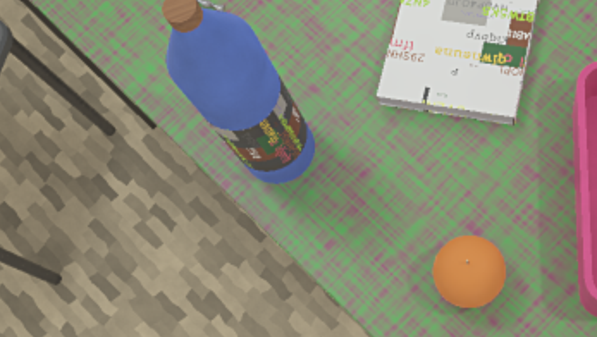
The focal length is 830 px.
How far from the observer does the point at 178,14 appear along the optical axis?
0.728 metres

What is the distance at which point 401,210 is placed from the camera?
94.5cm

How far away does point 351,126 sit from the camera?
999mm

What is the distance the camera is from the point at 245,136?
869 millimetres

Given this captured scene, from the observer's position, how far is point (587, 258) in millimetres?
800

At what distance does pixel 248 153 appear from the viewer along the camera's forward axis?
91.3cm

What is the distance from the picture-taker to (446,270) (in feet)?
2.752

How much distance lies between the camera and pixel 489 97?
0.945 metres
